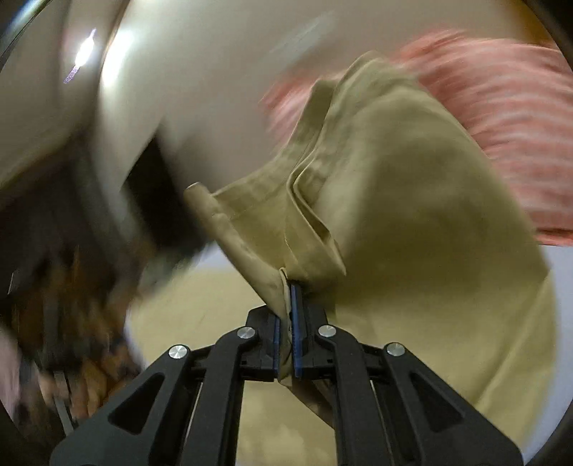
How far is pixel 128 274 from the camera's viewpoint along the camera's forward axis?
268.1 centimetres

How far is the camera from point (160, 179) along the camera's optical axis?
3.423 ft

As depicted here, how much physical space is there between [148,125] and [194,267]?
124.5 centimetres

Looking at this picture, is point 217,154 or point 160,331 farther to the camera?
point 217,154

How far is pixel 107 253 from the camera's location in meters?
2.558

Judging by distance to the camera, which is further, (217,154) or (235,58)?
(217,154)

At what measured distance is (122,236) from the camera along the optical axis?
2698 millimetres

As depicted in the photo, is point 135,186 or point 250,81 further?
point 135,186

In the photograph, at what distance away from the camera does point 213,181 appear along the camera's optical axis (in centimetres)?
98.7

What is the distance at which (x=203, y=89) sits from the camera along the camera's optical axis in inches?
28.74

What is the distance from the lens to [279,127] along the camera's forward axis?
56.6 cm

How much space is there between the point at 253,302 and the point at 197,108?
880mm

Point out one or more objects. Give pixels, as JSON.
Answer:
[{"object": "khaki pants", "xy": [412, 222]}]

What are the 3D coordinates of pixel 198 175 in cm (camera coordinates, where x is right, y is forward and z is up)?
(-44.8, 104.0, 29.9)

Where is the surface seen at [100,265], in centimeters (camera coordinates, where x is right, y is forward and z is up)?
(-286.0, 249.1, -48.8)

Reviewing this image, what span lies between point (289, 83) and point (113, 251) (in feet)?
11.294

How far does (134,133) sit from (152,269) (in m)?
1.270

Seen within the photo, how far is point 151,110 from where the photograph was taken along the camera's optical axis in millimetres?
1036
